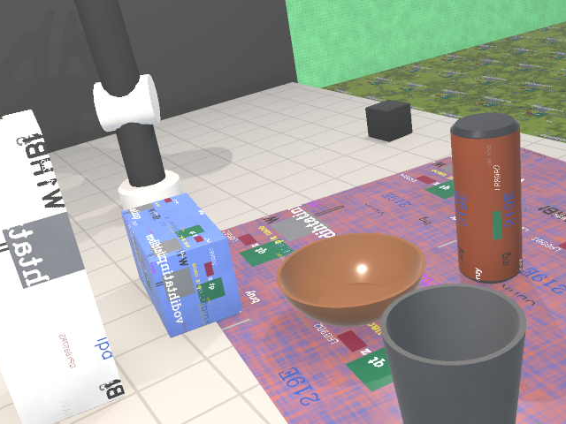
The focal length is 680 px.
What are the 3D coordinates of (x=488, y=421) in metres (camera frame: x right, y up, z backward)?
(0.099, -0.101, -0.321)

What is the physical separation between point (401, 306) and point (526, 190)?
409 mm

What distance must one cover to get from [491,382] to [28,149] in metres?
0.299

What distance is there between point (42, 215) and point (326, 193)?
0.411m

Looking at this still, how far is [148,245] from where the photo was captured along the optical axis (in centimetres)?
56.1

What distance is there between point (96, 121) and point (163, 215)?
610mm

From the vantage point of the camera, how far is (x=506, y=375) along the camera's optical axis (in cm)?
31.2

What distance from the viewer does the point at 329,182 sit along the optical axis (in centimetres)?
82.1

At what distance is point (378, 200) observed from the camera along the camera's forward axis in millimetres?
746

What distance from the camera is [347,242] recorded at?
1.951 ft

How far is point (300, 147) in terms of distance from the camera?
962mm

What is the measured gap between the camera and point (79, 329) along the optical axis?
1.539ft

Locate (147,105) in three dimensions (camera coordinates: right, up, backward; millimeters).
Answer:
(-151, 119, -762)

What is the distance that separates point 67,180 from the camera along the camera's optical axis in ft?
3.241

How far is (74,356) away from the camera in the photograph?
18.67 inches

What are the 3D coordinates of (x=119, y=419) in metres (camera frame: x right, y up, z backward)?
(-0.114, -0.145, -0.477)

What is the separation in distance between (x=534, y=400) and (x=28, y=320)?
332 millimetres

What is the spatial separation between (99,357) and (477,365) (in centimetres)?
28.4
